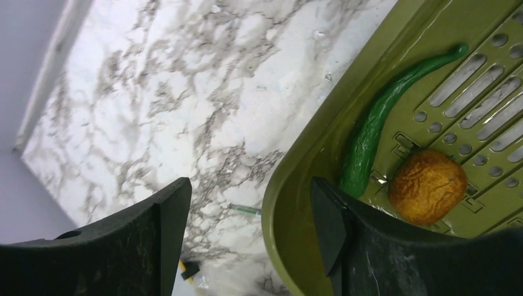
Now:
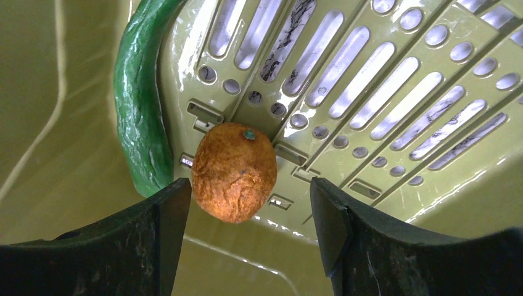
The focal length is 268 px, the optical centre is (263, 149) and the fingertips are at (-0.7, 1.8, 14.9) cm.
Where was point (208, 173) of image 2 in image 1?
[420, 178]
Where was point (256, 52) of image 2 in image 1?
[463, 108]
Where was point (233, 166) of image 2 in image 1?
[444, 174]
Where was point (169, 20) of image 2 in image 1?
[414, 82]
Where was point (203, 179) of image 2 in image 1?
[413, 182]
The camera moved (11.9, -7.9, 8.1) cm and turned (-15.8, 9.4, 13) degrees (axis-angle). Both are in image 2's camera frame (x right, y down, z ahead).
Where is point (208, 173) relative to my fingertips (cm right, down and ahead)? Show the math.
Match in image 1: (420, 178)
Lens distortion: small
Corrected for the turn = (420, 178) rotated by (15.8, -9.4, -13) degrees = (363, 75)
Disparity in x = 363 - 208 = 155 px
Pixels from centre = 363 - 263 = 100 px
Depth = (focal length * move right - pixels from centre * move ahead) / disparity = (268 * 11.9 - 100 * 8.1) / 155 = (3189.2 - 810) / 155 = 2379.2 / 155 = 15.3 cm
Right of the camera = (x - centre x) * depth / focal length = (208 - 263) * 15.3 / 268 = -3.1 cm
Down from the camera = (y - centre y) * depth / focal length = (173 - 149) * 15.3 / 268 = 1.4 cm
From the fingertips = (right, down, depth) - fingertips = (-3.1, 1.4, 15.3) - (-0.7, 1.8, 14.9) = (-2.4, -0.4, 0.4) cm
Would the fingertips close on that exact spot? maybe
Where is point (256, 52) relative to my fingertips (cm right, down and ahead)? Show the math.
Match in image 1: (463, 108)
Lens distortion: small
Corrected for the turn = (463, 108) rotated by (15.8, -9.4, -13) degrees = (396, -5)
Disparity in x = 396 - 256 = 140 px
Pixels from centre = 396 - 263 = 133 px
Depth = (focal length * move right - pixels from centre * move ahead) / disparity = (268 * 11.9 - 133 * 8.1) / 140 = (3189.2 - 1077.3) / 140 = 2111.9 / 140 = 15.1 cm
Right of the camera = (x - centre x) * depth / focal length = (256 - 263) * 15.1 / 268 = -0.4 cm
Down from the camera = (y - centre y) * depth / focal length = (52 - 149) * 15.1 / 268 = -5.5 cm
From the fingertips = (right, down, depth) - fingertips = (-0.4, -5.5, 15.1) - (-0.7, 1.8, 14.9) = (0.3, -7.3, 0.2) cm
Would the fingertips close on that exact spot? no
